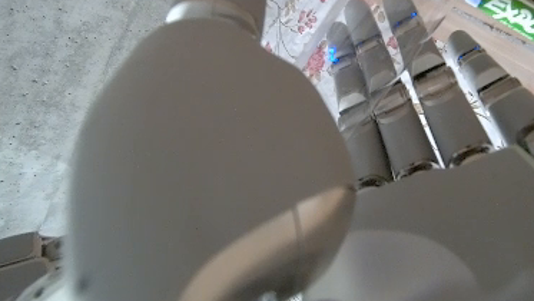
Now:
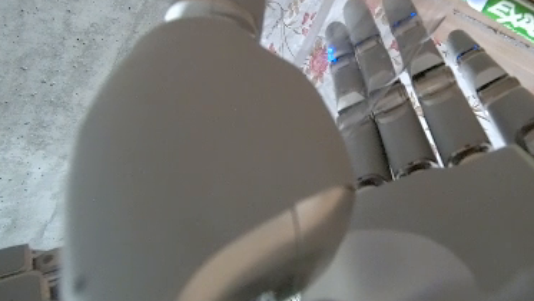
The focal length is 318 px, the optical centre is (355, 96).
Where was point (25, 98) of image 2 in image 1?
[16, 98]
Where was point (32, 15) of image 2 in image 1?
[22, 13]
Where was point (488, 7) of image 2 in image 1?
[484, 3]
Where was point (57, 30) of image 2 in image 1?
[48, 29]
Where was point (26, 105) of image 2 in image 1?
[17, 105]
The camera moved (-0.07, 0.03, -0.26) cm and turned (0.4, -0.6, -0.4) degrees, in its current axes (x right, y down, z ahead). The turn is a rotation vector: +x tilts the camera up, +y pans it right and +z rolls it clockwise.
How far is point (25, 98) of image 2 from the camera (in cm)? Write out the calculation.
Match in image 1: (16, 98)
Lens distortion: small
Without the rotation = (16, 98) rotated by (-0.4, 0.6, 0.4) degrees = (23, 98)
Disparity in x = 23 - 25 = -2 px, too small to triangulate
Depth by eye: about 67.7 cm
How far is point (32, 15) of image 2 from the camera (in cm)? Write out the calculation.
Match in image 1: (22, 13)
Lens distortion: small, but non-square pixels can throw off triangulation
Depth by eye: about 61.6 cm
